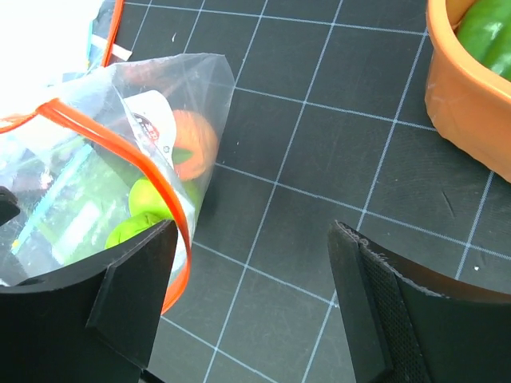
Query: What is the separation between the fingertips and the green pepper @ (485, 27)?
Result: 265 millimetres
